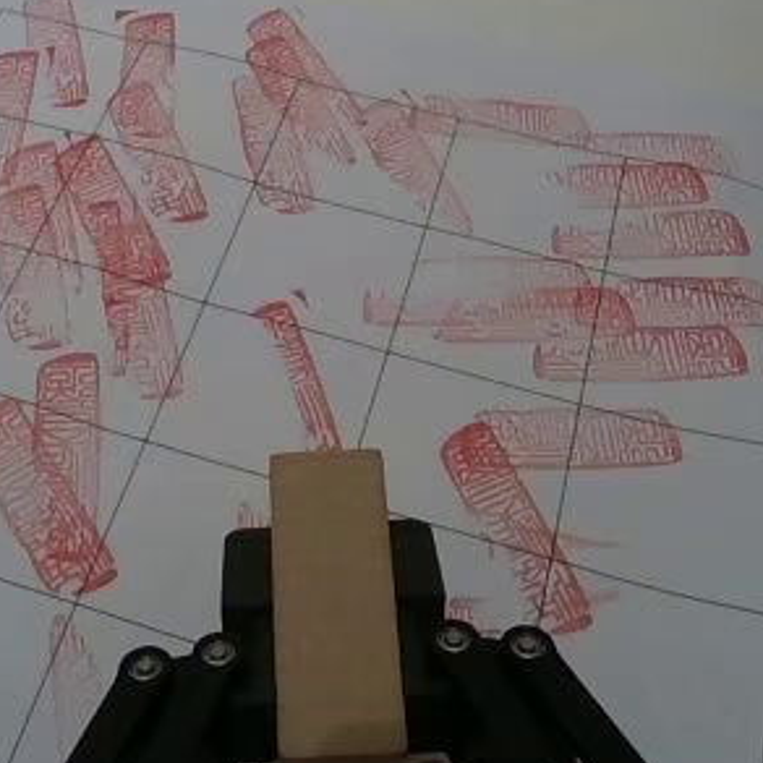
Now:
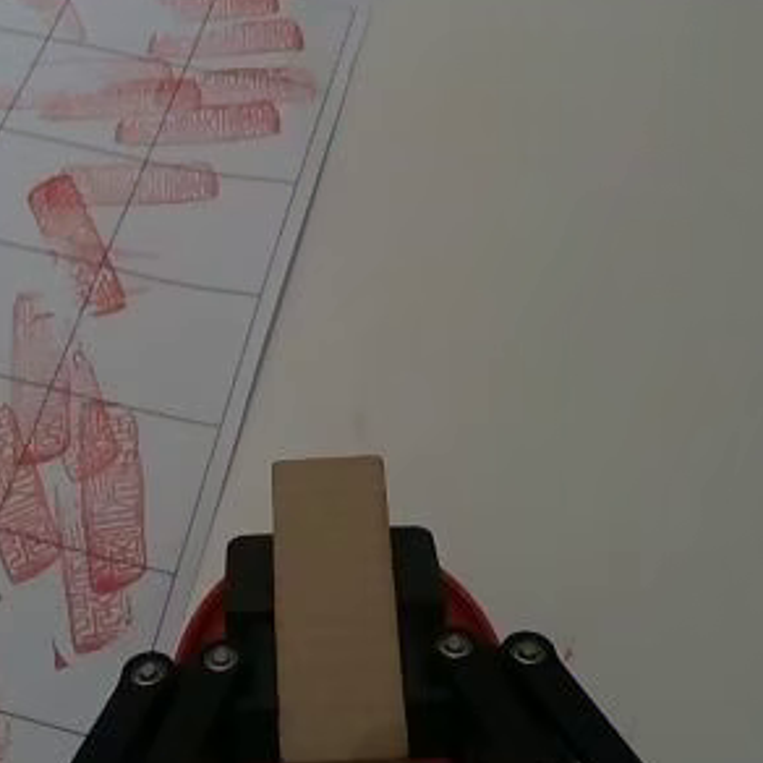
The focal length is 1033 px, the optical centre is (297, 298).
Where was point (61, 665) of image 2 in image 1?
out of view
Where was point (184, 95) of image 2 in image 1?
[610, 312]
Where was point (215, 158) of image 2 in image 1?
[668, 404]
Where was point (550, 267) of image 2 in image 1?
out of view
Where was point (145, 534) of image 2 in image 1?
out of view
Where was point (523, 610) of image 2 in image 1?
out of view
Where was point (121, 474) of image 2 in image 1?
out of view
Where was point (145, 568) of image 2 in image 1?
out of view
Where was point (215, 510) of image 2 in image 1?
out of view
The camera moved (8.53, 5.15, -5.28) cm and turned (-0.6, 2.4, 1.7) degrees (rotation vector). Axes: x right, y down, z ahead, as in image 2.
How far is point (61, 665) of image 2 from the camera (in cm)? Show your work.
Same point in image 1: out of view, so can't triangulate
Estimated depth ≈ 19.7 cm
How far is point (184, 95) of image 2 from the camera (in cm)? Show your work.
Same point in image 1: (610, 312)
Lens distortion: small
Without the rotation = (610, 312) rotated by (0.6, -2.4, -1.7) degrees = (563, 293)
Parallax in x = 563 - 184 = 379 px
Pixels from centre = 563 - 297 = 266 px
Depth = (focal length * move right - pixels from centre * move ahead) / parallax = (1033 * 8.53 - 266 * (-5.28)) / 379 = (8811.49 - (-1404.48)) / 379 = 10215.97 / 379 = 27.0 cm
